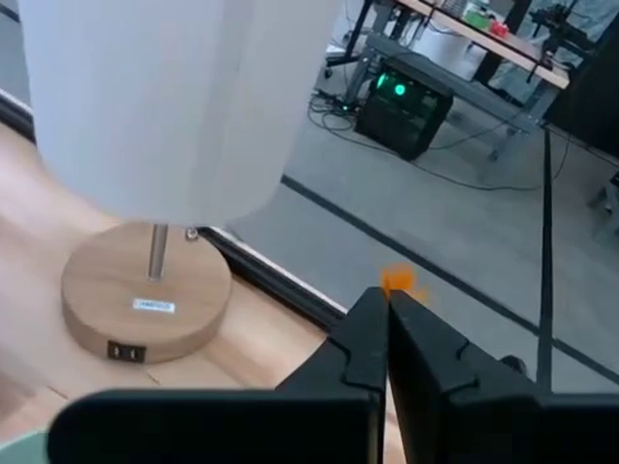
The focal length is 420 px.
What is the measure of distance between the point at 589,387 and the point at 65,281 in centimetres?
213.6

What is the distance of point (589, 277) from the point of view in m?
2.482

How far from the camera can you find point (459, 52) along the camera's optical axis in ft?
10.411

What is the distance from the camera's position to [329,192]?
224.9cm

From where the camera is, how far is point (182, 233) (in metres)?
0.440

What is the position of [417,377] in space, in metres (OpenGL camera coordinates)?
(0.019, -0.025, -0.070)

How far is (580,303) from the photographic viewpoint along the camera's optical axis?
224.3 centimetres

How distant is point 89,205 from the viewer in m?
0.477

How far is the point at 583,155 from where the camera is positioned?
14.304 feet

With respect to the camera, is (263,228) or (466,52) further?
(466,52)

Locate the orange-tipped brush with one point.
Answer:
(397, 280)

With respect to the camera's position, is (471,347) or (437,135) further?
(437,135)

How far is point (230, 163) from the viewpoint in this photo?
241 mm

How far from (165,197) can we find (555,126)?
4.912 m

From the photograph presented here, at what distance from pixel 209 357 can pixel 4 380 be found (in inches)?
5.77

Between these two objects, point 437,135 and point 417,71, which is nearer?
point 417,71

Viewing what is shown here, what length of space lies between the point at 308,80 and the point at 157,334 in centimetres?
23.9

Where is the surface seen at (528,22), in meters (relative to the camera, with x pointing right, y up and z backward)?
(1.618, 1.554, -2.953)
